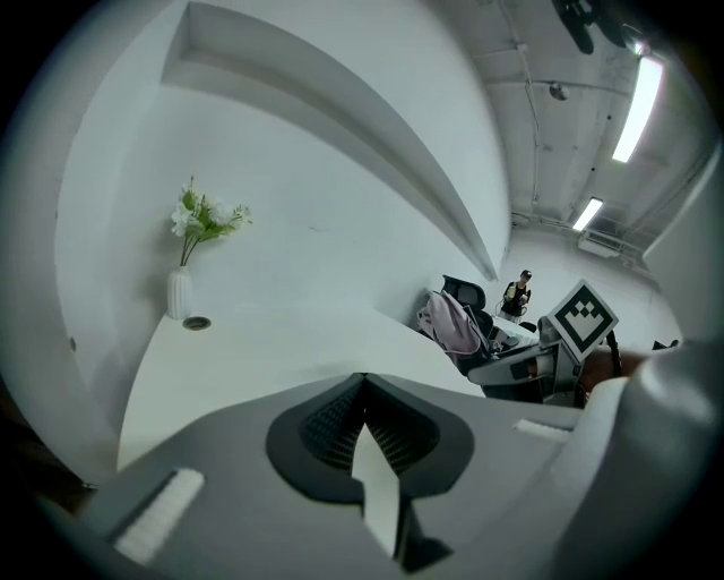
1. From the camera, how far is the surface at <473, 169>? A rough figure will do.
~88 centimeters.
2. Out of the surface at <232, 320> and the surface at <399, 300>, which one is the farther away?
The surface at <399, 300>.
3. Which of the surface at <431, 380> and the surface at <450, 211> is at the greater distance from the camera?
The surface at <450, 211>.
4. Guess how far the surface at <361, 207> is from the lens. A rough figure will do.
~61 centimeters.
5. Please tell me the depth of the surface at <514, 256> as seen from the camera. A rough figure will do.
~332 centimeters.
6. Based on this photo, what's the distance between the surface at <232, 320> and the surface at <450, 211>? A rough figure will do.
~131 centimeters.
